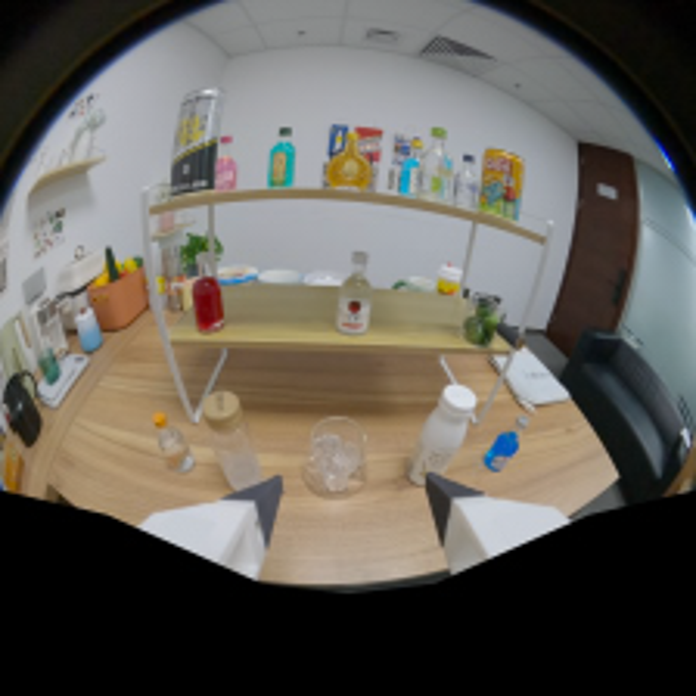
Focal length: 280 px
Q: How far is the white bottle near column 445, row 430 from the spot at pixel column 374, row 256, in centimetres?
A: Looks like 198.1 cm.
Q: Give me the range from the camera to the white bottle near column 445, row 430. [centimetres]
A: It's roughly 26.8 cm from the lens.
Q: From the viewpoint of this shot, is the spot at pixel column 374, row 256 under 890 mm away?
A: No.
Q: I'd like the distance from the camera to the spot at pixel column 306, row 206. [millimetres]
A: About 1808 mm from the camera.
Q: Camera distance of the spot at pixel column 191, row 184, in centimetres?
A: Roughly 20.8 cm from the viewpoint.
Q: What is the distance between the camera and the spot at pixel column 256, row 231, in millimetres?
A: That's 1868 mm.
